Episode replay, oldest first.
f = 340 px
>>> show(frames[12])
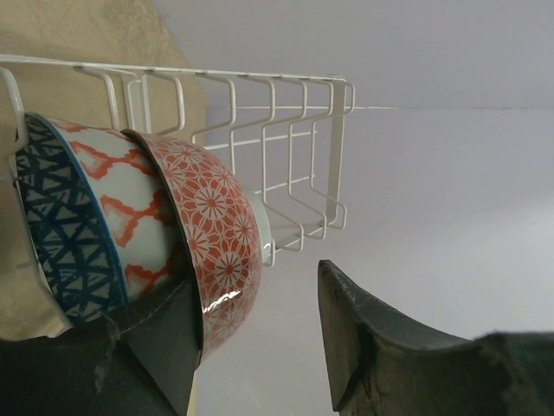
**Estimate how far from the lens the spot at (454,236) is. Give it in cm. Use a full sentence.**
Measured from the camera, the spot at (454,236) is 62.7 cm away.

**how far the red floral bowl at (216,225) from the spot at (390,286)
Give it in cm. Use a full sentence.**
Measured point to point, the red floral bowl at (216,225) and the spot at (390,286) are 55.6 cm apart.

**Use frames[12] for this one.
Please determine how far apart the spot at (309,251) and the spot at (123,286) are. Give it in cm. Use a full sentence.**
The vector from the spot at (309,251) to the spot at (123,286) has a length of 53.2 cm.

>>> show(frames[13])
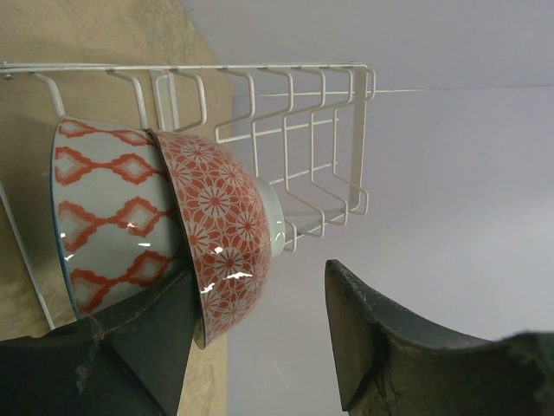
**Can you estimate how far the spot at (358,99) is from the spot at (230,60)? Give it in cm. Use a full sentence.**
The real-world distance between the spot at (230,60) and the spot at (358,99) is approximately 26.9 cm.

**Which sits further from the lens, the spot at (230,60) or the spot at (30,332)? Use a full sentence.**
Comparing the spot at (30,332) with the spot at (230,60), the object at greater depth is the spot at (230,60).

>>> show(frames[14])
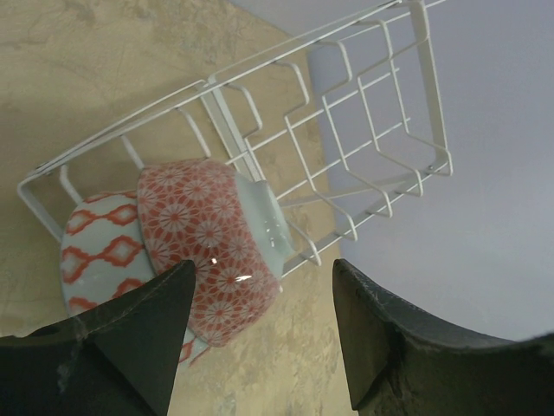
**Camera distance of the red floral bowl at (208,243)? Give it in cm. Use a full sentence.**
The distance from the camera to the red floral bowl at (208,243) is 14.7 cm.

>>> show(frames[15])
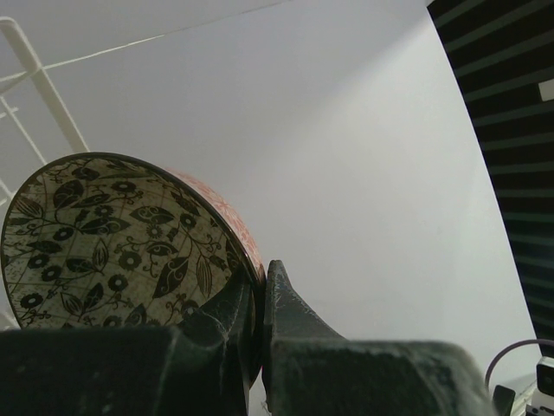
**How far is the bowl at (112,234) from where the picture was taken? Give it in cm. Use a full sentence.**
Looking through the camera, the bowl at (112,234) is about 16.6 cm away.

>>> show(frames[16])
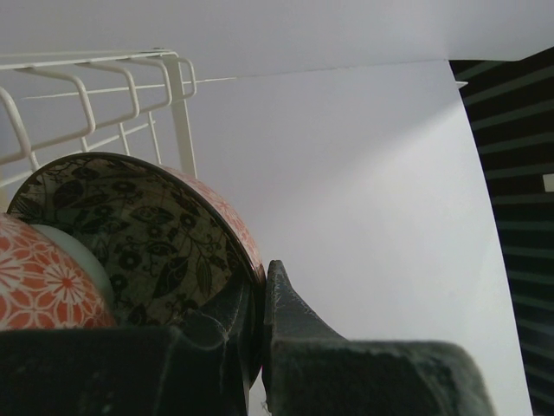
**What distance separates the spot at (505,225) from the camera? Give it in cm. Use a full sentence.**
The distance between the lens and the spot at (505,225) is 204.5 cm.

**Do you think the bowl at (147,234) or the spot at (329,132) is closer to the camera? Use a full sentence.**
Comparing how far the bowl at (147,234) and the spot at (329,132) are from the camera, the nearer is the bowl at (147,234).

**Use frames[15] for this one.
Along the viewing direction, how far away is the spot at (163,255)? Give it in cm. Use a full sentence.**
The distance from the camera to the spot at (163,255) is 16.7 cm.

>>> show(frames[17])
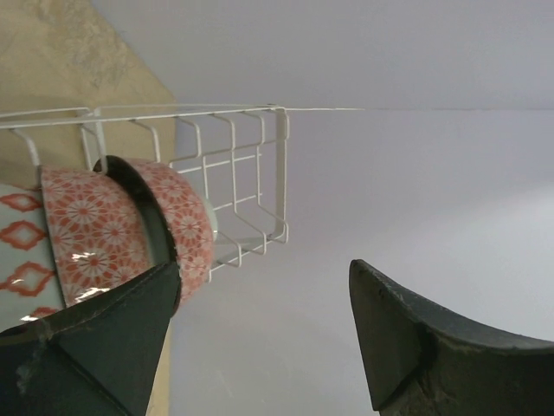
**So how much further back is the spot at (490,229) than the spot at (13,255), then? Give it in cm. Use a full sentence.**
Behind the spot at (13,255), at a greater camera distance, sits the spot at (490,229), by 51.6 cm.

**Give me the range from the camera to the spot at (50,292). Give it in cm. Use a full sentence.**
The camera is separated from the spot at (50,292) by 14.9 cm.

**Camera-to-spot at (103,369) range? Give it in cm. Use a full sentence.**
The camera sees the spot at (103,369) at a depth of 8.3 cm.

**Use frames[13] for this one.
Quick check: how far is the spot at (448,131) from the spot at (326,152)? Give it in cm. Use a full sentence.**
The segment joining the spot at (448,131) and the spot at (326,152) has a length of 22.9 cm.

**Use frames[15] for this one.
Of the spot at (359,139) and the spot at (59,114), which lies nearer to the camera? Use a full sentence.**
Between the spot at (359,139) and the spot at (59,114), the one closer to the camera is the spot at (59,114).

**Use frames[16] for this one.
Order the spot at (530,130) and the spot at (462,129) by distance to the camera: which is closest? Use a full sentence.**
In the comparison between the spot at (530,130) and the spot at (462,129), the closer to the camera is the spot at (462,129).

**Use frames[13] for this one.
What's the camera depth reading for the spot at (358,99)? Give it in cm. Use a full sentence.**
The z-distance from the camera to the spot at (358,99) is 35.3 cm.

